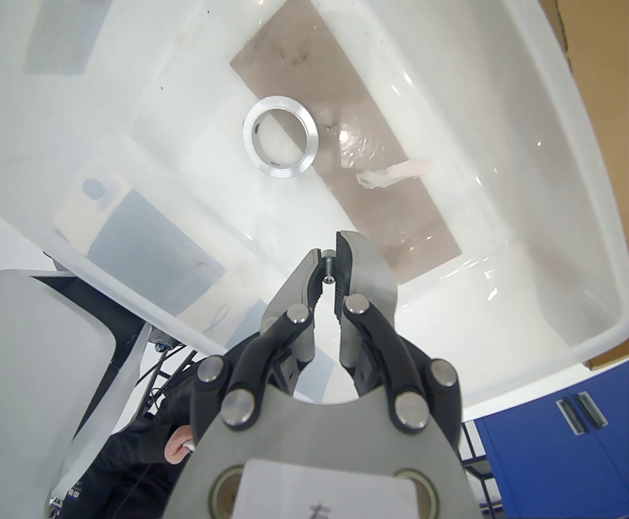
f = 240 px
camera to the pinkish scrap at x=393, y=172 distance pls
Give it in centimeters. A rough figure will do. 17
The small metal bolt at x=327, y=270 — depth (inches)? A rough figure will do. 5
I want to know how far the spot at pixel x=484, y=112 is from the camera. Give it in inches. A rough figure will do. 6
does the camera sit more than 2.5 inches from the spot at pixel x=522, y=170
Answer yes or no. Yes.
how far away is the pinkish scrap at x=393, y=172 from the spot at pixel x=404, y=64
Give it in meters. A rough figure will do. 0.07
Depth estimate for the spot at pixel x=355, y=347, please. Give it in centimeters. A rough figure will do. 9
